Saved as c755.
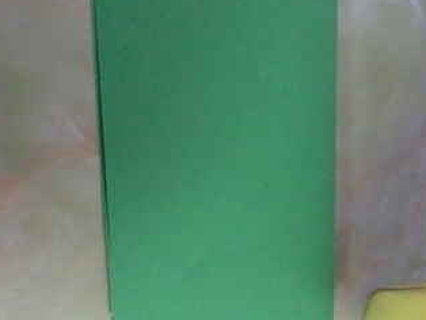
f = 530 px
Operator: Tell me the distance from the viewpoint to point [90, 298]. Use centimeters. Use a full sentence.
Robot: From the look of it, point [90, 298] is 14.2 cm from the camera.
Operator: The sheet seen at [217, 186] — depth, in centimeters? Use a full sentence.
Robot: The photo places the sheet seen at [217, 186] at a depth of 17.0 cm.
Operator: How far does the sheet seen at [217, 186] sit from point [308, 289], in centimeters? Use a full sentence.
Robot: The Euclidean distance from point [308, 289] to the sheet seen at [217, 186] measures 6.6 cm.
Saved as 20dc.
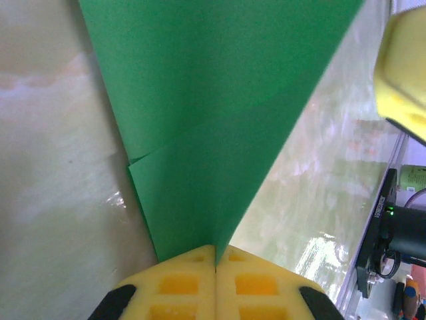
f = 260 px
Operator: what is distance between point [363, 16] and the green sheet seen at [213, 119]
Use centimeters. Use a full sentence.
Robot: The distance of point [363, 16] from the green sheet seen at [213, 119] is about 23.7 cm.
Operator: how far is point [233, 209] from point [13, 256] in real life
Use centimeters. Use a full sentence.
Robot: The 3D distance between point [13, 256] and point [233, 209] comes to 5.3 cm.
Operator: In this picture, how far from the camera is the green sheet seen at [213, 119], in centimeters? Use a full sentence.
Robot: The green sheet seen at [213, 119] is at a depth of 6.8 cm.
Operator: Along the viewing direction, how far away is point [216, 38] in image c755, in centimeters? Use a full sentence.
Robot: The camera sees point [216, 38] in image c755 at a depth of 16.6 cm.
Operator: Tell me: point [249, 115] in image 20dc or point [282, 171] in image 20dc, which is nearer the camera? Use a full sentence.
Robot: Between point [282, 171] in image 20dc and point [249, 115] in image 20dc, the nearer to the camera turns out to be point [249, 115] in image 20dc.
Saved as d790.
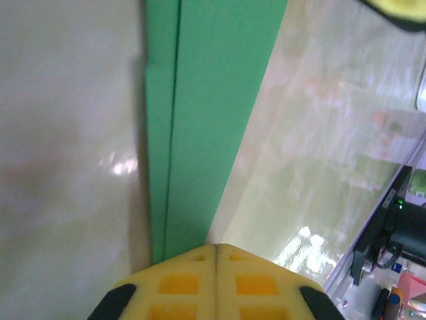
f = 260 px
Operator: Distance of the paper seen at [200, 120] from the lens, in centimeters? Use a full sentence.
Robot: Measured from the camera, the paper seen at [200, 120] is 7.1 cm away.
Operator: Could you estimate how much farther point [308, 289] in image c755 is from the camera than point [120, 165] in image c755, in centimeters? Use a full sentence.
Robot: Behind point [120, 165] in image c755, at a greater camera distance, sits point [308, 289] in image c755, by 6.0 cm.
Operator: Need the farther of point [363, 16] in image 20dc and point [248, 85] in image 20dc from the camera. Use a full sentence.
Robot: Of point [363, 16] in image 20dc and point [248, 85] in image 20dc, the one with the larger depth is point [363, 16] in image 20dc.
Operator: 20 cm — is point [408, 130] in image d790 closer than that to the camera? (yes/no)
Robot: no
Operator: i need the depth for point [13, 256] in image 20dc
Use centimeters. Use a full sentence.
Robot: Point [13, 256] in image 20dc is at a depth of 5.3 cm.
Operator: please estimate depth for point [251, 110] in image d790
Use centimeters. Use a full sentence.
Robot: In camera coordinates, point [251, 110] in image d790 has a depth of 8.6 cm.
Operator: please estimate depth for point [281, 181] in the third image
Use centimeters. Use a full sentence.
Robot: Point [281, 181] in the third image is at a depth of 11.9 cm.
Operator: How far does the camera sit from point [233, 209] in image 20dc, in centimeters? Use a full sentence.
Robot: The distance from the camera to point [233, 209] in image 20dc comes out to 7.7 cm.
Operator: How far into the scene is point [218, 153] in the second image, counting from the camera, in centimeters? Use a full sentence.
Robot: Point [218, 153] in the second image sits 7.1 cm from the camera.
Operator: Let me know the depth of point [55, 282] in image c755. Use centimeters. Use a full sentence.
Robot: The camera sees point [55, 282] in image c755 at a depth of 13.4 cm.
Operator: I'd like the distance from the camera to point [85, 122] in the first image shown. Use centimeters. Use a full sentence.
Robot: The z-distance from the camera to point [85, 122] in the first image shown is 13.8 cm.
